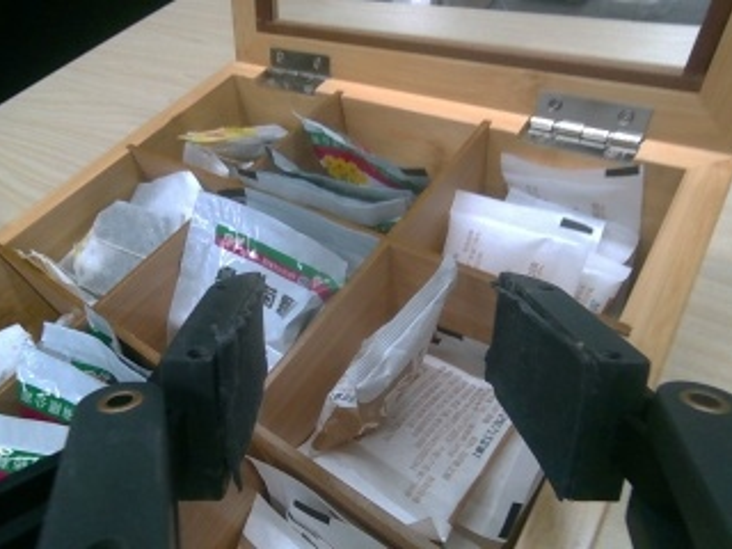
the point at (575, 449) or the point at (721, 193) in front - The point at (575, 449).
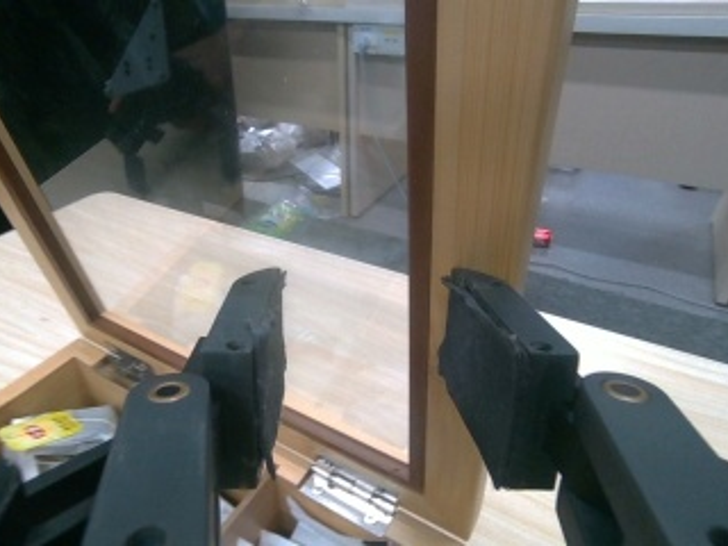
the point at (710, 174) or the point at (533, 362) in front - The point at (533, 362).
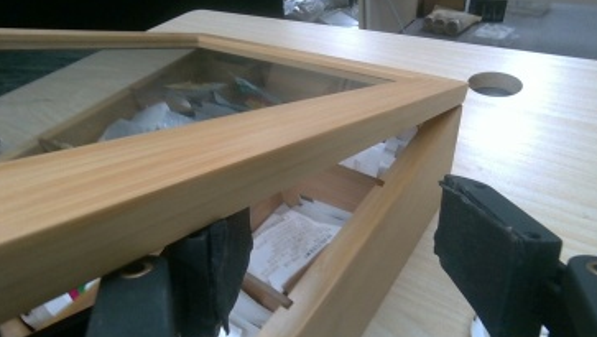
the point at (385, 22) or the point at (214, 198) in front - The point at (214, 198).
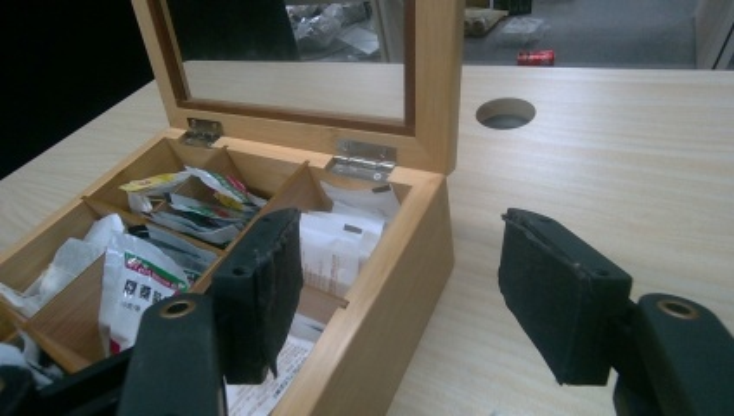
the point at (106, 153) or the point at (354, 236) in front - The point at (354, 236).
